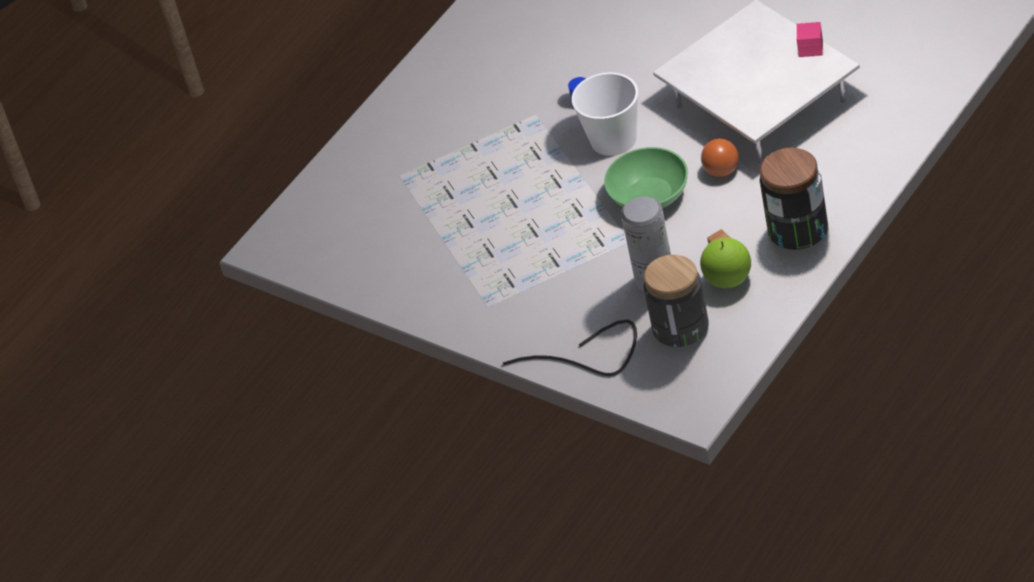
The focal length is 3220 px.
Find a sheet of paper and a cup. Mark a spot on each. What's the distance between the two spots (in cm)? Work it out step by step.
Sheet of paper: at (513, 210), depth ≈ 432.9 cm
Cup: at (607, 111), depth ≈ 439.8 cm
Offset across the image ≈ 18.8 cm
Depth offset = 439.8 − 432.9 = 6.9 cm
Total distance = √(offset across the image² + depth offset²) = √(18.8² + 6.9²) = 20.0 cm
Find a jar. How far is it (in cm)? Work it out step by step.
Position in the image: (675, 301)
Edges: (666, 255), (684, 345)
Size in pixels = √((684 − 666)² + (345 − 255)²) = 92 px
Real size ≈ 11.9 cm
Distance from the camera = focal length × real size ÷ size in pixels = 3220 × 11.9 ÷ 92 = 416.5 cm
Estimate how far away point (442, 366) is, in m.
5.358
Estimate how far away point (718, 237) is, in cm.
419.7
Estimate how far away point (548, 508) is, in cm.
510.6
